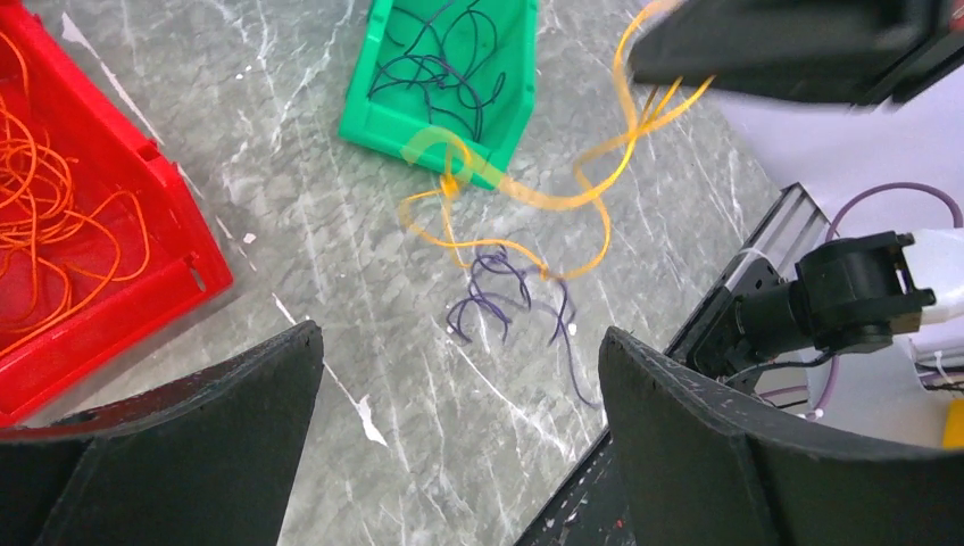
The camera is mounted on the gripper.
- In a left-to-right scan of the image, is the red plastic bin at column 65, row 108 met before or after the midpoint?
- Before
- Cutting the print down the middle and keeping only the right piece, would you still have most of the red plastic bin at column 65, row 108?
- No
